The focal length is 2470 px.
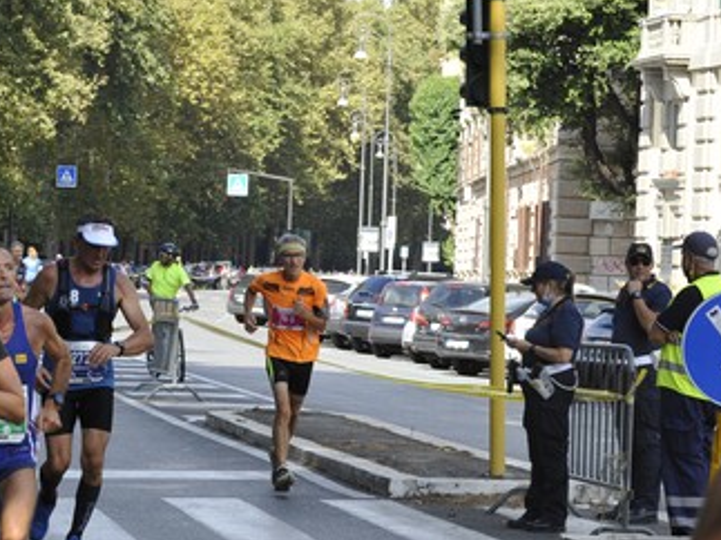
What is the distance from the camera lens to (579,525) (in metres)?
16.0

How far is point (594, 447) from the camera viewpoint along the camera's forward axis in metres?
15.7

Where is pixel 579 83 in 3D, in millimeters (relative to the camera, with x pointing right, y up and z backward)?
(5166, 4401, -58692)

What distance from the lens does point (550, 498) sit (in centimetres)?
1551

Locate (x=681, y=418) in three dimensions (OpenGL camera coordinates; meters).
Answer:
(1.91, -0.88, -14.75)

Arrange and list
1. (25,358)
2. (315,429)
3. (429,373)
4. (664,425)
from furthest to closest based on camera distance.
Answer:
(429,373), (315,429), (664,425), (25,358)

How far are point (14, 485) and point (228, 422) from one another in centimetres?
1435

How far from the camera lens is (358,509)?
16534 millimetres

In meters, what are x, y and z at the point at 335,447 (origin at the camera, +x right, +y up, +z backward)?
(-0.21, -1.49, -20.71)

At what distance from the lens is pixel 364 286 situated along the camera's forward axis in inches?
2037

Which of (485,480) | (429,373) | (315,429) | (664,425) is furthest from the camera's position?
(429,373)

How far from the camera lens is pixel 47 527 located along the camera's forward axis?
536 inches

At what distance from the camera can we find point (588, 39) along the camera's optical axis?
5900cm

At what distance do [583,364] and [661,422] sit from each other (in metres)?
1.07

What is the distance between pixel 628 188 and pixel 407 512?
45.0 m

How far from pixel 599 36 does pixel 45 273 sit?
46913mm

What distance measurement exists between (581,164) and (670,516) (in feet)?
159

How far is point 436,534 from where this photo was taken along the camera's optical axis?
1502 centimetres

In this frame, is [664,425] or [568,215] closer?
[664,425]

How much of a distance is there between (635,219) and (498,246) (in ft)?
140

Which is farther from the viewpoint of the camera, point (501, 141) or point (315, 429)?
point (315, 429)

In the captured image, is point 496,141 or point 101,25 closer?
point 496,141

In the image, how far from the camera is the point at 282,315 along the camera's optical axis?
17974mm
